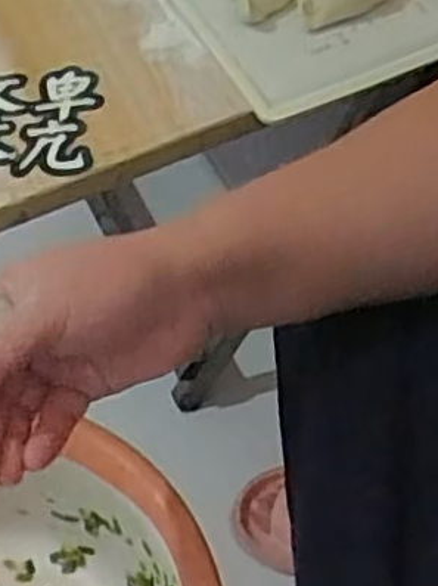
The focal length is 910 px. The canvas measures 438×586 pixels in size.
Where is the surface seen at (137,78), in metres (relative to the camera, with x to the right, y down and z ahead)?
(-0.042, -0.109, 0.475)

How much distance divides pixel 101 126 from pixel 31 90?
0.153 ft

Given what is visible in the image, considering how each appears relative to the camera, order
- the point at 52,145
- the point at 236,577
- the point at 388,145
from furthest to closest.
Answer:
the point at 236,577, the point at 52,145, the point at 388,145

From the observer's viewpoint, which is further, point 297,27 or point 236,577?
point 236,577

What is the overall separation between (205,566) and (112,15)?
298 mm

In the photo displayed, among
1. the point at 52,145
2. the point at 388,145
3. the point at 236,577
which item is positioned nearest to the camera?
the point at 388,145

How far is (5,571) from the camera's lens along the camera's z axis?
1.830 ft

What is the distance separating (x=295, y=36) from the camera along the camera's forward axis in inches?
18.94

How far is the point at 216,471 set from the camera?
0.889m

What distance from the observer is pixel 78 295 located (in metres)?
0.359

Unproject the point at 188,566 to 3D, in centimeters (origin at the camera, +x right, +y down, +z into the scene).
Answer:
(-1.6, 13.8, 44.8)

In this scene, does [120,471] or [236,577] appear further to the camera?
[236,577]

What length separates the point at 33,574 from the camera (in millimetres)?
557

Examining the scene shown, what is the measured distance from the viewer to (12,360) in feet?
1.163

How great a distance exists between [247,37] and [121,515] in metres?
0.265

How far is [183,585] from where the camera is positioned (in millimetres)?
446

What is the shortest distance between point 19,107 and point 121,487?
0.204 metres

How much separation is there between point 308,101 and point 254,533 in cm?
50.4

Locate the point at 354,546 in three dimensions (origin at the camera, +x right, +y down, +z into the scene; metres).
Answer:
(0.061, 0.114, 0.399)

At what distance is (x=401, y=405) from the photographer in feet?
1.370

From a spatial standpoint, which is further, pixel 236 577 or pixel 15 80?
pixel 236 577

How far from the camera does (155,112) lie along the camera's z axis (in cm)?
45.7

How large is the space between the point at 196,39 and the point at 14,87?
99 millimetres
